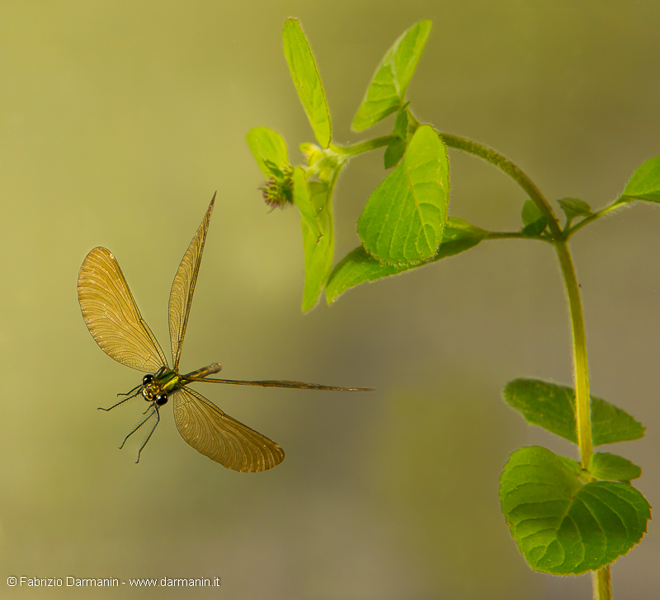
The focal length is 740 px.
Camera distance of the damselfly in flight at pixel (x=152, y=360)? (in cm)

~13.3cm

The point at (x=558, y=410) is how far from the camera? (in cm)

~13.9cm

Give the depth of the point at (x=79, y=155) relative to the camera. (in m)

~0.169m

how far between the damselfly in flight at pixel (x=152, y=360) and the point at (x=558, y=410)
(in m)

~0.076m

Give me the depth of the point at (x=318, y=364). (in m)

~0.179m

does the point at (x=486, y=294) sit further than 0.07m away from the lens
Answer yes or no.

yes

